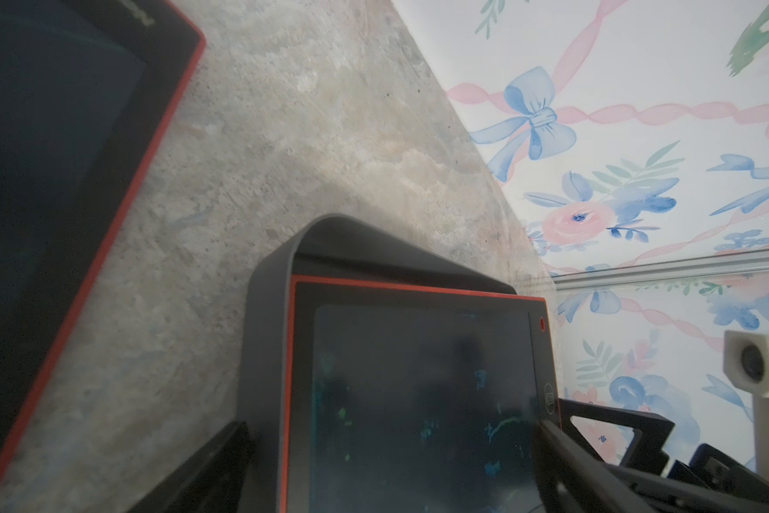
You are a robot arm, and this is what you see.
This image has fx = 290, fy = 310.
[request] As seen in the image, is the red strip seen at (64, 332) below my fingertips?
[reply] No.
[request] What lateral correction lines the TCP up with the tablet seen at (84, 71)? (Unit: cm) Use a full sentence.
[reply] Centering the tool tip on the tablet seen at (84, 71) calls for a sideways translation of 9.6 cm left.
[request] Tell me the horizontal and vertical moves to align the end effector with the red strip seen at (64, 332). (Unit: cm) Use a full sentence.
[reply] Lining the jaws up with the red strip seen at (64, 332) requires a translation of 9.0 cm left and 3.7 cm up.
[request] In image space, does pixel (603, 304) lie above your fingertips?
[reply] Yes.
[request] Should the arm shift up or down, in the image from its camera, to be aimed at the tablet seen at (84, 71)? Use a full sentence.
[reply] Pointing the TCP at the tablet seen at (84, 71) means moving it in the image up.
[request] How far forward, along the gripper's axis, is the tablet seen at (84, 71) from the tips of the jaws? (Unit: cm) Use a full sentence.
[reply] The fingertips would come level with the tablet seen at (84, 71) after a forward move of 4.5 cm.
